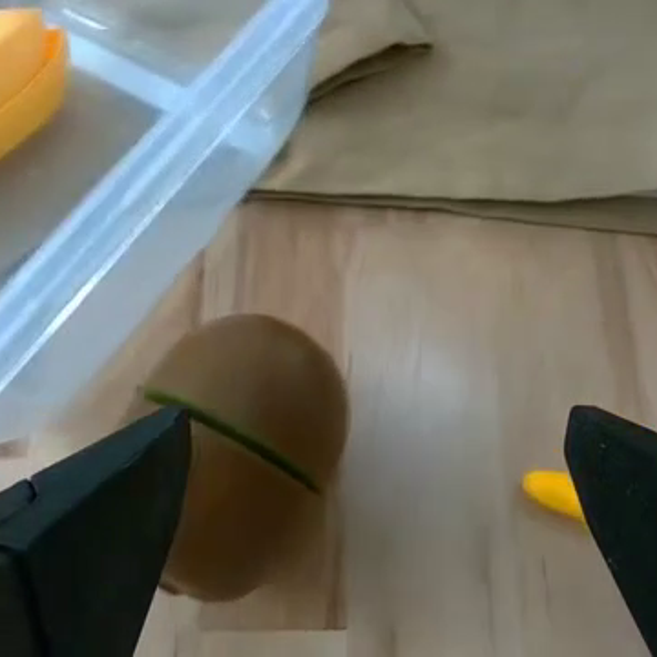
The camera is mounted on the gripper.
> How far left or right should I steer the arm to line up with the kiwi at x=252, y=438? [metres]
left: 0.027
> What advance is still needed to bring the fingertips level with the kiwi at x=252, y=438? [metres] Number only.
0.010
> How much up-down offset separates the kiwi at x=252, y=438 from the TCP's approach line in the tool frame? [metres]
down: 0.006
